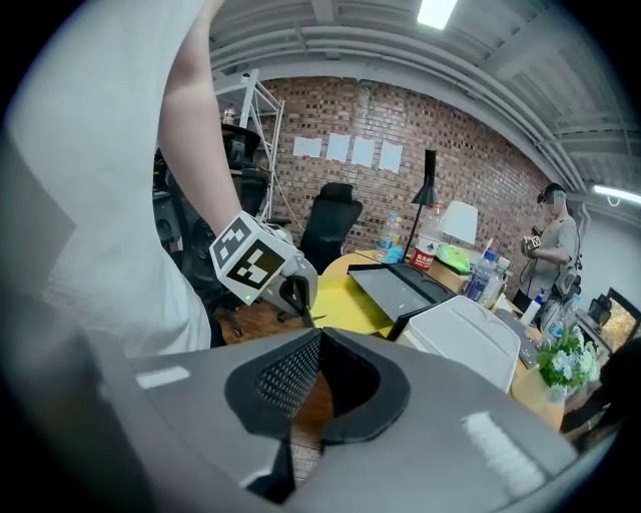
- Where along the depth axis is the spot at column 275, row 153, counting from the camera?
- ~1.49m.
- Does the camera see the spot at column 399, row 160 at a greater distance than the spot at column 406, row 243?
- Nope.
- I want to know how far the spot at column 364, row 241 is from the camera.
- ~1.74m.
